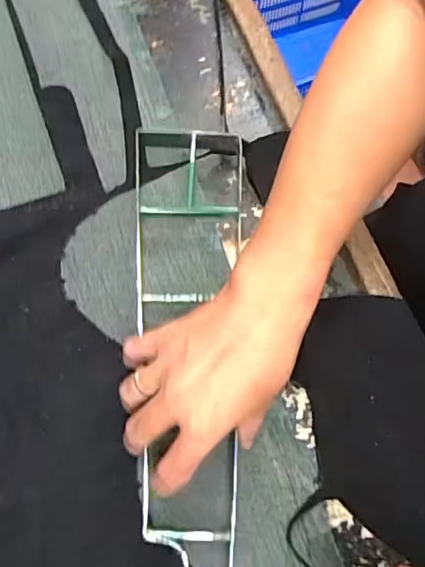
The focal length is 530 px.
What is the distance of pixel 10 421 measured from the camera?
450mm

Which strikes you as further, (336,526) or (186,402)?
(336,526)

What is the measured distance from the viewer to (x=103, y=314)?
47.8cm

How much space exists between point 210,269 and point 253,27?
28.9 centimetres

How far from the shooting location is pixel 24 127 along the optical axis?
0.531 m

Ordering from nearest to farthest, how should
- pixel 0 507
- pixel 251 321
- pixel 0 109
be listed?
pixel 251 321, pixel 0 507, pixel 0 109

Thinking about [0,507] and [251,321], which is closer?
[251,321]

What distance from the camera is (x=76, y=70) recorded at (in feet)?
1.803

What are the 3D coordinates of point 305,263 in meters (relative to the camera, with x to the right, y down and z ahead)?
(0.059, -0.014, 0.347)

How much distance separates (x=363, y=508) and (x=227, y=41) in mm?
494

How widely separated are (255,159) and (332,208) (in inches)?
8.16

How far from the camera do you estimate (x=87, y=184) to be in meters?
0.516

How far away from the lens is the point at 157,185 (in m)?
0.519

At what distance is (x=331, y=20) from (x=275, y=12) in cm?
25.1

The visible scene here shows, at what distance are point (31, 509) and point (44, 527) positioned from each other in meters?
0.017

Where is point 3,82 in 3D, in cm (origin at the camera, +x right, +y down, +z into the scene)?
(-22.6, -21.7, 53.9)

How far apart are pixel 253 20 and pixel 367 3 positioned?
0.256 meters

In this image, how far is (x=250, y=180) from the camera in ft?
1.769

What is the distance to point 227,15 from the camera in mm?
598

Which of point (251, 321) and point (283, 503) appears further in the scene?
point (283, 503)

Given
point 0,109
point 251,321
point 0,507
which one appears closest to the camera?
point 251,321

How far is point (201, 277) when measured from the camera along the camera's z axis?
493 millimetres

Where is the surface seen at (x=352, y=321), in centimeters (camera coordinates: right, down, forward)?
(12.8, 3.3, 50.4)
